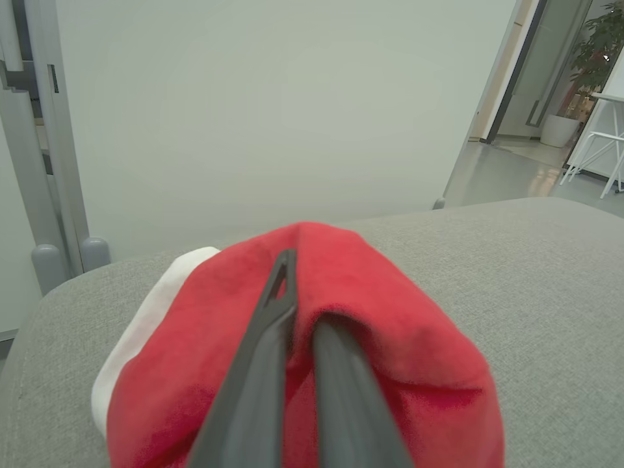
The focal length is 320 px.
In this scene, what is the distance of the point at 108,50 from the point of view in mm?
407

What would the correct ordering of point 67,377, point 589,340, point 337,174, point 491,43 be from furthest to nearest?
point 491,43
point 337,174
point 589,340
point 67,377

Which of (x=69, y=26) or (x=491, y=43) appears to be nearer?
(x=69, y=26)

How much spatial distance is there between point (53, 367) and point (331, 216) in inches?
25.69

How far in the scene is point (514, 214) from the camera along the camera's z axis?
1.885 feet

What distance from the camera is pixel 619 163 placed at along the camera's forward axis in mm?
2918

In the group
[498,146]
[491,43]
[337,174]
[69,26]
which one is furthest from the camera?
[498,146]

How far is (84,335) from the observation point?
0.734ft

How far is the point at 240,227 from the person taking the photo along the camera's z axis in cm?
66.9

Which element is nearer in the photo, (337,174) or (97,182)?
(97,182)

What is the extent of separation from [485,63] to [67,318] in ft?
3.454

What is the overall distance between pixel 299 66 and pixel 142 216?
1.284ft

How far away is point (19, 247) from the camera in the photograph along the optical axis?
1.484ft

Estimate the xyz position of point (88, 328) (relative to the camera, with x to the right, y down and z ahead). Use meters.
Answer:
(-0.172, 0.073, 0.229)

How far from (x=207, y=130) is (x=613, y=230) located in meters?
0.718

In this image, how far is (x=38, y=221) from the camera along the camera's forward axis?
45.3 cm

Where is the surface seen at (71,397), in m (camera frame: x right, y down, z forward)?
(-0.151, 0.103, 0.184)

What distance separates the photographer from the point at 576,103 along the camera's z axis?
3873mm

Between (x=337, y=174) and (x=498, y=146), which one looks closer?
(x=337, y=174)

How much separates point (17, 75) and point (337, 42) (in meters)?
0.506

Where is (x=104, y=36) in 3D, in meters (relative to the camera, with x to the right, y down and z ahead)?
(-0.278, -0.267, 0.398)

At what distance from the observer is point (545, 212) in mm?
604

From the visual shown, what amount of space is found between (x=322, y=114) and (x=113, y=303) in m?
0.535
